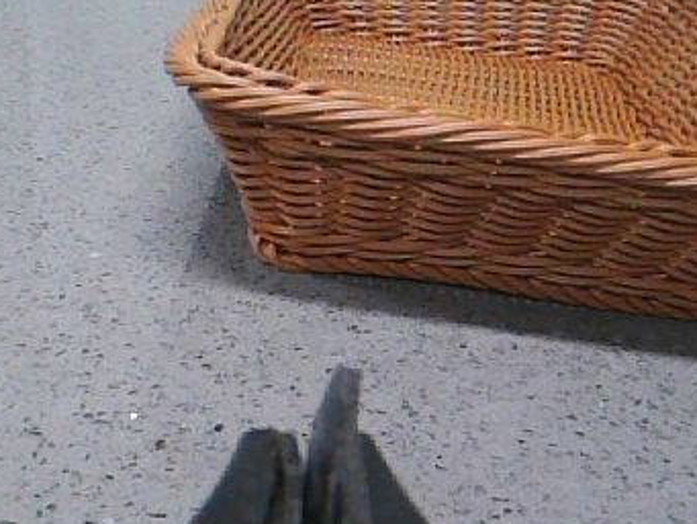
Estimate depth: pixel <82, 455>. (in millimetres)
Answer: 229 mm or so.
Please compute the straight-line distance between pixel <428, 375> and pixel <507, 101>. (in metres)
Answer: 0.251 m or so.
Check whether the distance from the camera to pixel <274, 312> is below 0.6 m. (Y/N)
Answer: Y
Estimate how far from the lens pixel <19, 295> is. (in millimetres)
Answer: Maybe 287 mm.
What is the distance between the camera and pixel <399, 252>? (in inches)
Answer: Looks like 12.5 in.
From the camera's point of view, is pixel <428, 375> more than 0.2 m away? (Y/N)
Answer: Y
